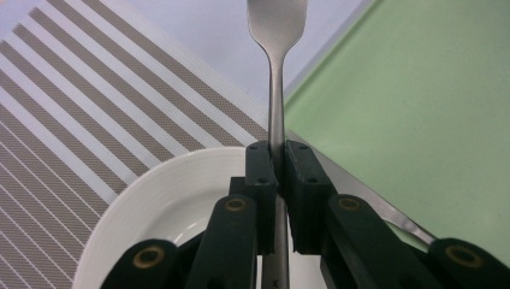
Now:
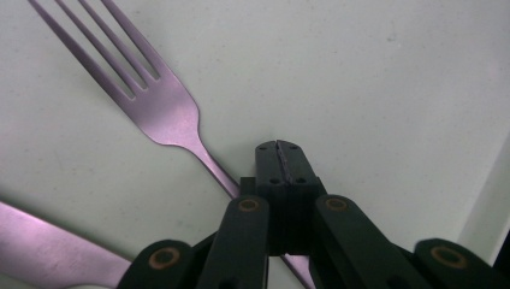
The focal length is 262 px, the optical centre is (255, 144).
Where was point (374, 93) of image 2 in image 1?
out of view
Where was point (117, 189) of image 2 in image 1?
[391, 181]
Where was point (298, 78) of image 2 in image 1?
[482, 139]
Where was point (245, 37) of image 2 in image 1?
[453, 116]
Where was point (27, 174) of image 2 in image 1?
[354, 168]
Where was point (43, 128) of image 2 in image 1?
[362, 149]
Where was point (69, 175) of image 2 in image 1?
[371, 171]
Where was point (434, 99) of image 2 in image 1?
out of view
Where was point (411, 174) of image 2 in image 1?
out of view
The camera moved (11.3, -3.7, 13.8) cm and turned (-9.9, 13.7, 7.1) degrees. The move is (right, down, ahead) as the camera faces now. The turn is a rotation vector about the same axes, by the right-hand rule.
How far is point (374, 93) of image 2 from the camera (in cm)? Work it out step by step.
In image 1: out of view, so can't triangulate
Depth ≈ 12.4 cm
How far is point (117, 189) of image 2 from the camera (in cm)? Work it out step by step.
In image 1: (391, 181)
Lens distortion: small
With the camera's turn undone = (391, 181) rotated by (9.9, -13.7, -7.1) degrees = (319, 122)
Parallax in x = 319 - 117 = 202 px
Pixels from centre = 319 - 255 = 64 px
Depth = (focal length × move right - pixels from centre × move ahead) / parallax = (262 × 11.3 - 64 × 13.8) / 202 = (2960.6 - 883.2) / 202 = 2077.4 / 202 = 10.3 cm
